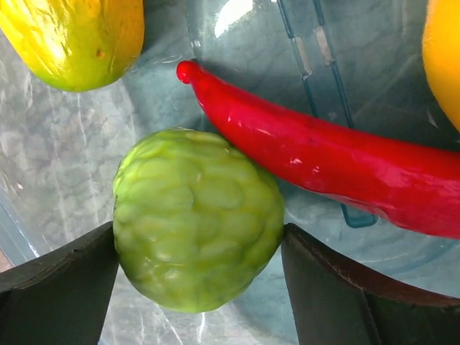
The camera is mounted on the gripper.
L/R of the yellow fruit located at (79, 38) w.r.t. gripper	left
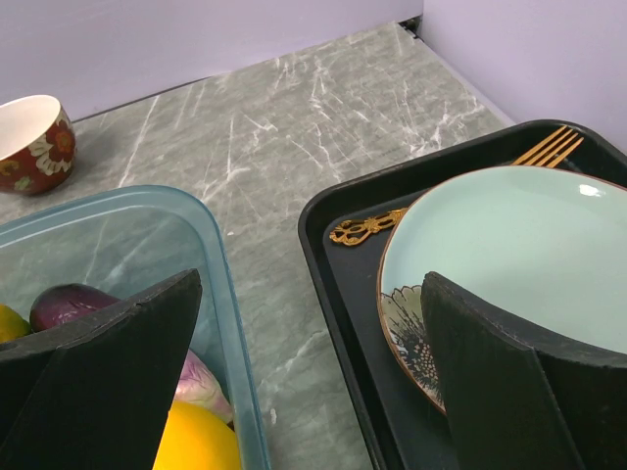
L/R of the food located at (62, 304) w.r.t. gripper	left
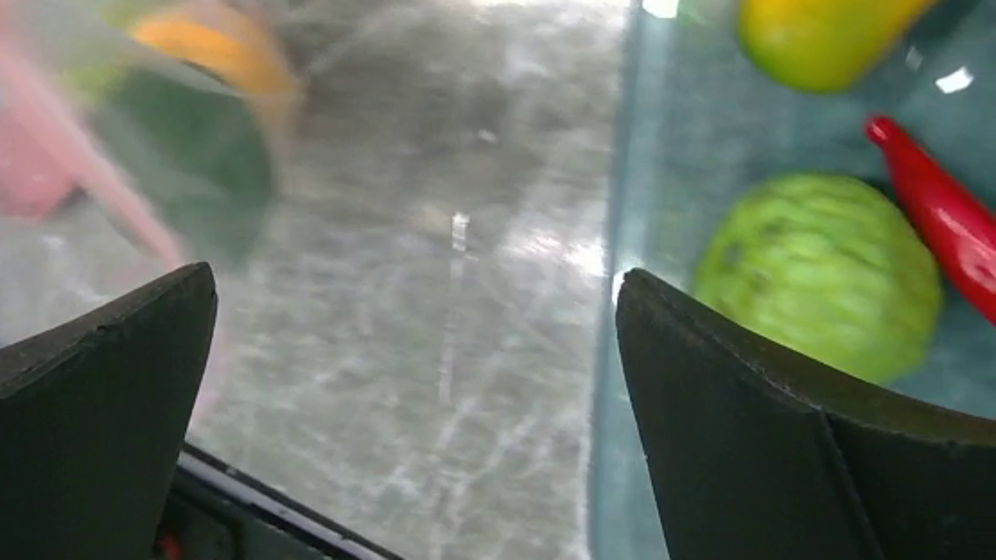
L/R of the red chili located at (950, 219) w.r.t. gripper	right
